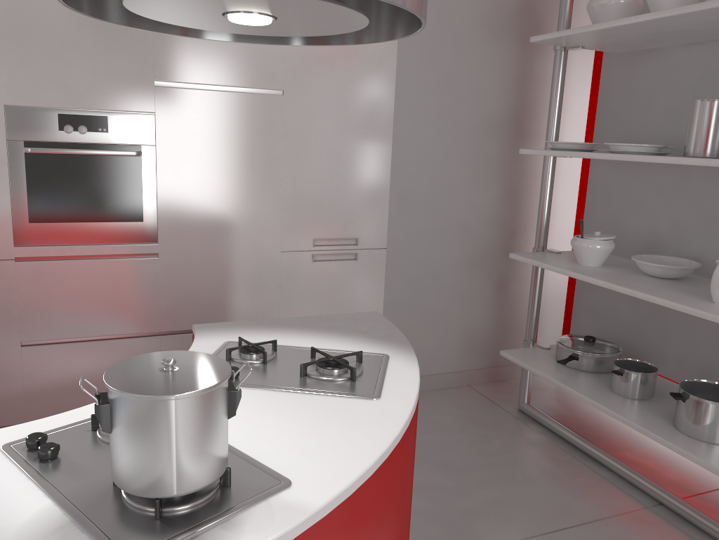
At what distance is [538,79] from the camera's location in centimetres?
358

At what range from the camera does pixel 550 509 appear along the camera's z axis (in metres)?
2.55

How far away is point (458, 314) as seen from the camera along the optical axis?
3704 millimetres

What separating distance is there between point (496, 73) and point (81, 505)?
10.3ft

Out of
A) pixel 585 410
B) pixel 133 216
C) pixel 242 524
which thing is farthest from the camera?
pixel 585 410

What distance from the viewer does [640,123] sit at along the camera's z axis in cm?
305

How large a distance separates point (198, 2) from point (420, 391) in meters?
2.96

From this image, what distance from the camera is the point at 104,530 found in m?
0.89

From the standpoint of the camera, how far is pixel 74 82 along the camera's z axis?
2667mm

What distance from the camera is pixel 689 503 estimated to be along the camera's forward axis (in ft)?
8.27

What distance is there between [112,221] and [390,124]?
4.82 feet

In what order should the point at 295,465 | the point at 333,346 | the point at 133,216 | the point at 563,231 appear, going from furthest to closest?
the point at 563,231 > the point at 133,216 > the point at 333,346 > the point at 295,465

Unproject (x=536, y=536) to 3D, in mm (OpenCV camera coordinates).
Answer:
(671, 1012, 2365)

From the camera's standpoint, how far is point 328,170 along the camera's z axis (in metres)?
3.20

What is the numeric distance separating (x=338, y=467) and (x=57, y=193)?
2.19 meters

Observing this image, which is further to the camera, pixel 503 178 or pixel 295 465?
pixel 503 178

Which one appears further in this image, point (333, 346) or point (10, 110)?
point (10, 110)

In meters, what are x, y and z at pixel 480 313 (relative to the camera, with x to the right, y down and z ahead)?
(0.73, 0.26, 3.76)

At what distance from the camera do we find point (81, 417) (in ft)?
4.07

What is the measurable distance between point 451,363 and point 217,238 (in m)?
1.61

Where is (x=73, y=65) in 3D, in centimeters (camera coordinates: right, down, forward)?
(-122, -87, 265)

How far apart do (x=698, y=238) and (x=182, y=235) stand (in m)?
2.37

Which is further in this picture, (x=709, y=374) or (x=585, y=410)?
(x=585, y=410)
